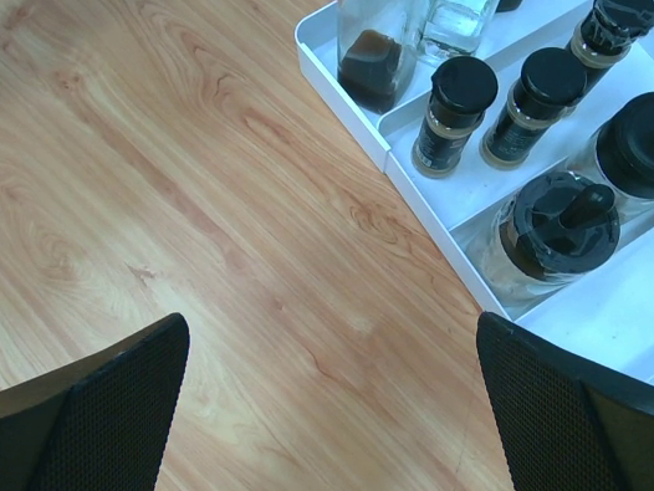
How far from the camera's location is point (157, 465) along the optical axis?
125 millimetres

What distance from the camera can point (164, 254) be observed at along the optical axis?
1.277 ft

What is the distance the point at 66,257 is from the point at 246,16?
0.267 metres

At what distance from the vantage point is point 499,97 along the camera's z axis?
41.5cm

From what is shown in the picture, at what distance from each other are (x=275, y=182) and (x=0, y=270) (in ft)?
0.763

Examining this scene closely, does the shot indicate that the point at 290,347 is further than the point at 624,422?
Yes

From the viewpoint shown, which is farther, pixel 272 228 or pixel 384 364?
pixel 272 228

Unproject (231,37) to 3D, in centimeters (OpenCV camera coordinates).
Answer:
(-8.6, -18.8, 44.5)

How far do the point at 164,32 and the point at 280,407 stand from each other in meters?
0.347

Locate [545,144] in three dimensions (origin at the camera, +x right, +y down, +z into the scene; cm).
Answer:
(18.3, -8.4, 40.2)

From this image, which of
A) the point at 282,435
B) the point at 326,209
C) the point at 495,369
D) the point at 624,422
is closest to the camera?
the point at 624,422

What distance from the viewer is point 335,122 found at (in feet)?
1.374

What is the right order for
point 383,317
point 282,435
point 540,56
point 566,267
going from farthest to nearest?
1. point 383,317
2. point 282,435
3. point 540,56
4. point 566,267

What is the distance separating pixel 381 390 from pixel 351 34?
0.258m

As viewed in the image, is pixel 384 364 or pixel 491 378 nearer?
pixel 491 378

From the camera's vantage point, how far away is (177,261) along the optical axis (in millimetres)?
387

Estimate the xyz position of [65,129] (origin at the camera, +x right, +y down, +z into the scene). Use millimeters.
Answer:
(-227, -100, 423)

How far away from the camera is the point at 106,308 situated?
0.378 metres

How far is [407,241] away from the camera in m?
0.388

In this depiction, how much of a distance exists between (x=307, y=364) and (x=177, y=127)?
0.231 metres

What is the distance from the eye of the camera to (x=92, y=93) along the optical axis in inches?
17.01

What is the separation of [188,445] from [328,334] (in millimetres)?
131

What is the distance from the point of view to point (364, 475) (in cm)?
33.9
